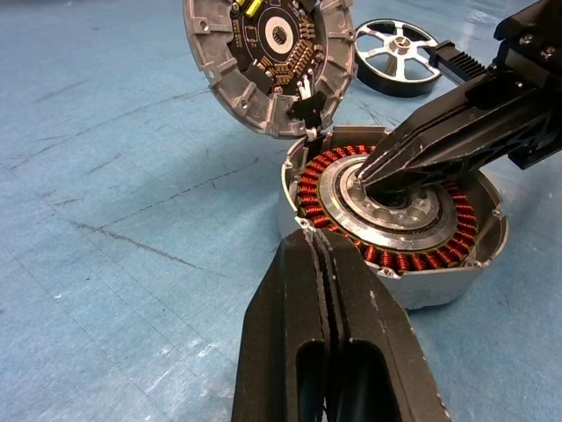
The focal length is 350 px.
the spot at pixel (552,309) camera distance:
14.7 cm
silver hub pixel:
(386,211)
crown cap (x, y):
Not in the image
